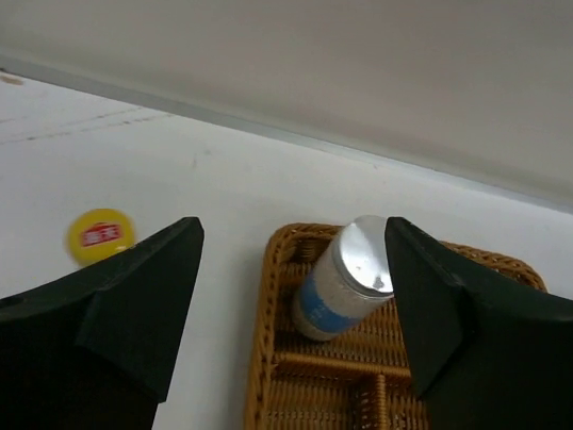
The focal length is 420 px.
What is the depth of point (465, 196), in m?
0.559
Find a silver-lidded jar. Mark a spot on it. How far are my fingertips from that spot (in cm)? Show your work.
Where the fingertips would meet: pixel (291, 226), depth ≈ 14.9 cm
Silver-lidded jar: pixel (347, 285), depth ≈ 28.3 cm
Ahead = object depth - fingertip depth = 28.3 - 14.9 = 13.4 cm
Right of the fingertips ≈ 3.4 cm
Down from the fingertips ≈ 5.5 cm
Distance = √(ahead² + right² + down²) = √(13.4² + 3.4² + 5.5²) = 14.9 cm
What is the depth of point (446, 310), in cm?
8.2
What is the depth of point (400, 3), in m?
0.395
